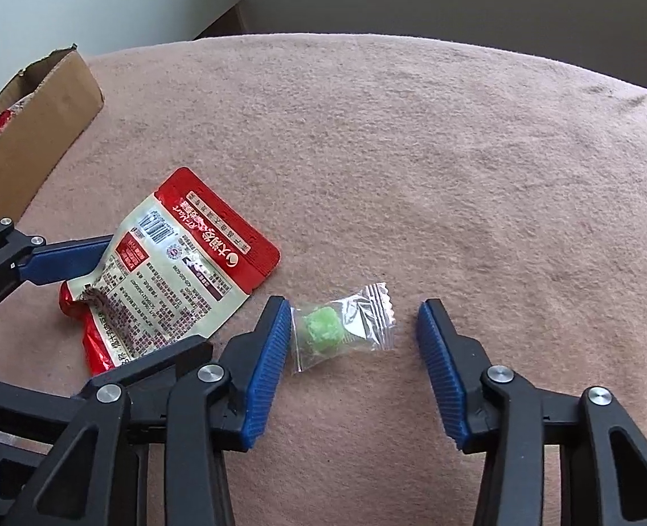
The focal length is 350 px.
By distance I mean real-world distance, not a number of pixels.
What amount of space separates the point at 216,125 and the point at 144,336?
0.130 m

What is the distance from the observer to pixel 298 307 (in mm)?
135

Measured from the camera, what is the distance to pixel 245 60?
8.92 inches

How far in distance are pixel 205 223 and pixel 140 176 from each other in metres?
0.079

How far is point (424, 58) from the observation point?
0.193 m

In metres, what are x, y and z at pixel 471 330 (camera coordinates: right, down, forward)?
(0.053, 0.026, 0.118)

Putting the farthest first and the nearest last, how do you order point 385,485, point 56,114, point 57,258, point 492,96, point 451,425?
point 56,114 > point 492,96 > point 57,258 > point 385,485 > point 451,425

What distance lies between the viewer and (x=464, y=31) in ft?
1.744

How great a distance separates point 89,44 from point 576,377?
2.115 ft

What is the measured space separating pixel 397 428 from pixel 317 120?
0.508ft

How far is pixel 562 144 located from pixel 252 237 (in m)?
0.162

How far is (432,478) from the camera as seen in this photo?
0.097 m

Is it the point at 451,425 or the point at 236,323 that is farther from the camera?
the point at 236,323

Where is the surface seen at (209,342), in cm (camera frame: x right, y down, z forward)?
(-4.6, 3.2, 13.4)

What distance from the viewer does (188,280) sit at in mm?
140

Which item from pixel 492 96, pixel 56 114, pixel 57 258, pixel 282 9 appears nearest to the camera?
pixel 57 258

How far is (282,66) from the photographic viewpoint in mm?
213

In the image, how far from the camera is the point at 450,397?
78 mm

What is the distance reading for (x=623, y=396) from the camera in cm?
9.0

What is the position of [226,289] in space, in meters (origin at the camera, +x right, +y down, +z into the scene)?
(-0.039, 0.011, 0.140)

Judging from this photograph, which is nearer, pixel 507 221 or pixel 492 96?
pixel 507 221

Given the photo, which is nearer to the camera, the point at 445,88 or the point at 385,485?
the point at 385,485

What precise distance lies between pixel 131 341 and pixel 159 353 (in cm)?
3.4
